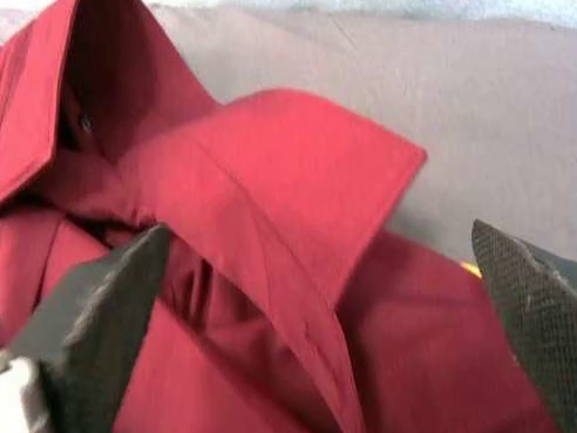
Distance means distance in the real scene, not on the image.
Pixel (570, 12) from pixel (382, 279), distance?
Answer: 9 inches
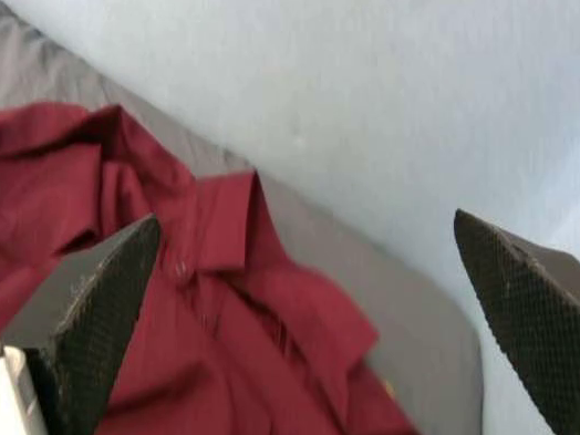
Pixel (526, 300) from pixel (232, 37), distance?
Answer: 20 inches
